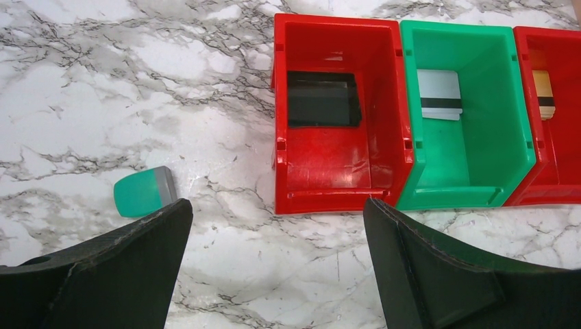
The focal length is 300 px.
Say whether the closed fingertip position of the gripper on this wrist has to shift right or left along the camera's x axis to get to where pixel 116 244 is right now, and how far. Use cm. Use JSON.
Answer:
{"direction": "left", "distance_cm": 4.5}

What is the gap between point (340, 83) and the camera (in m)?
0.341

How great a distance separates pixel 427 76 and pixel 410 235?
1.034 ft

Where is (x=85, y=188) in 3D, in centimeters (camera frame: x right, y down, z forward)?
(-20.8, 2.1, 29.4)

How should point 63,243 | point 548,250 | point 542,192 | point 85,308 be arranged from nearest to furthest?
point 85,308
point 63,243
point 542,192
point 548,250

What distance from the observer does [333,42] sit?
0.290 meters

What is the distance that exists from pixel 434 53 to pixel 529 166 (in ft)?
0.488

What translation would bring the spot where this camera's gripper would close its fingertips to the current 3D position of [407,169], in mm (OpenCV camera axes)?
(108, -17, 112)

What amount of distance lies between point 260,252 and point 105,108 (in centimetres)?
22.2

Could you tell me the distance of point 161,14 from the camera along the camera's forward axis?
13.20 inches

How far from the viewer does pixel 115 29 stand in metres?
0.326

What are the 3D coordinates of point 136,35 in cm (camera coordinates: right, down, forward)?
(-17.5, -14.8, 32.8)

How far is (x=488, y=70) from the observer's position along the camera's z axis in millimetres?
314

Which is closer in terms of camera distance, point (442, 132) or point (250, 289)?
point (250, 289)

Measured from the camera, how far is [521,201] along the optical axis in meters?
0.311

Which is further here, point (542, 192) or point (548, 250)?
point (548, 250)

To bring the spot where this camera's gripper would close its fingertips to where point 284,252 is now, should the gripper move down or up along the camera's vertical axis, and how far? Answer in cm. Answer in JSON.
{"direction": "down", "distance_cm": 6.9}

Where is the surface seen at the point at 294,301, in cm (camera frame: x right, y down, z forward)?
(0.1, 13.6, 30.1)

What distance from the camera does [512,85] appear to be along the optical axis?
0.937 feet

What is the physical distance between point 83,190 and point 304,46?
0.865ft

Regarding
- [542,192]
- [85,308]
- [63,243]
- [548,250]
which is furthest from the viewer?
[548,250]

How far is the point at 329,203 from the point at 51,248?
27.1cm

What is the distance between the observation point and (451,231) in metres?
0.333

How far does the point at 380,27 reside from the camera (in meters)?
0.274

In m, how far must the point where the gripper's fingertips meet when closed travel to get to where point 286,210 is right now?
0.136

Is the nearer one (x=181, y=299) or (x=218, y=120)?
(x=181, y=299)

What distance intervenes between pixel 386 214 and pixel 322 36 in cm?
21.6
